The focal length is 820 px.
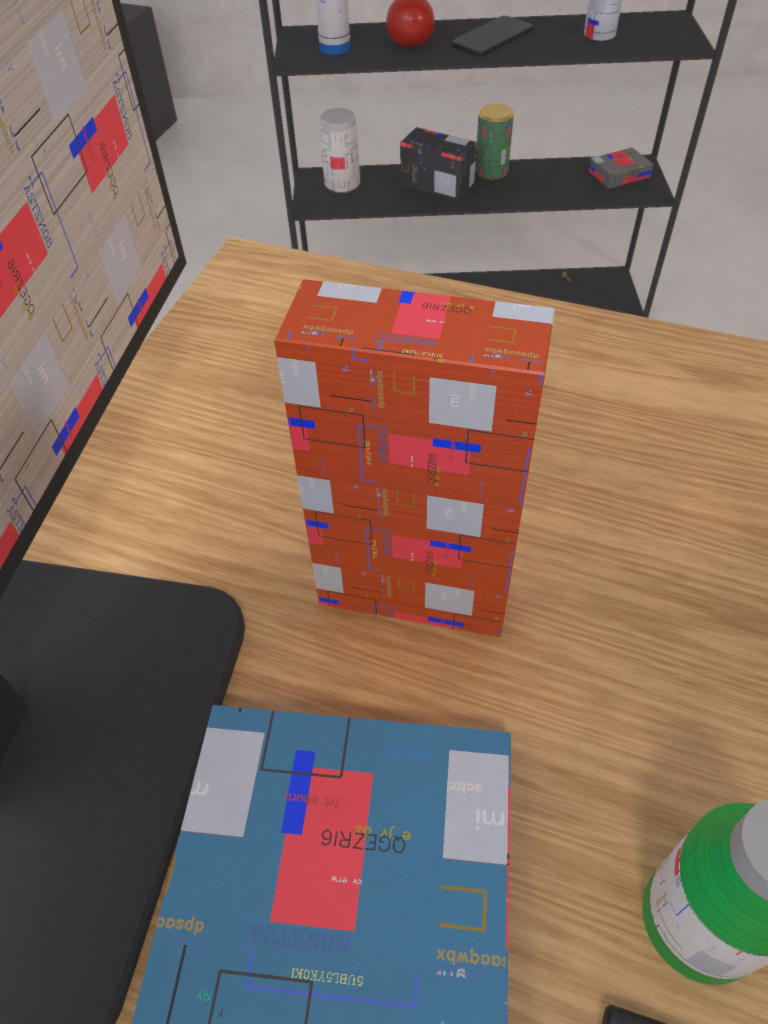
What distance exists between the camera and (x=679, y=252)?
1.895m

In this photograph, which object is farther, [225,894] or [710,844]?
[225,894]

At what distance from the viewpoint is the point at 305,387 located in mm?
312

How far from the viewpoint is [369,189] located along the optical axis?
5.242 ft

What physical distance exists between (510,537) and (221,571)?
0.178 metres

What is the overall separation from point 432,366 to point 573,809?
0.214 m

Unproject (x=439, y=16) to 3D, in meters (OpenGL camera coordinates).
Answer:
(0.155, 1.388, -2.286)

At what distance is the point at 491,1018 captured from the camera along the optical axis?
299 mm

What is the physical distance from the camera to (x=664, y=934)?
0.319 metres

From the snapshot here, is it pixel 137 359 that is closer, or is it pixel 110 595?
pixel 110 595

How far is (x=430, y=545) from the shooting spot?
1.228ft

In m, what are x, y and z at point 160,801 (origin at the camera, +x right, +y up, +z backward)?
(-0.101, -0.130, -0.367)

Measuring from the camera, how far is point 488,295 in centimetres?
60.2

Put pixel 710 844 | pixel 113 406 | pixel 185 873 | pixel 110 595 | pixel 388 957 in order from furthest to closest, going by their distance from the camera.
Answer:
pixel 113 406 → pixel 110 595 → pixel 185 873 → pixel 388 957 → pixel 710 844

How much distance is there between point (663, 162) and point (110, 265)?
2.101m

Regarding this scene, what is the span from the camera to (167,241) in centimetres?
46.1

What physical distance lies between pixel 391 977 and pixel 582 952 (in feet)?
0.271
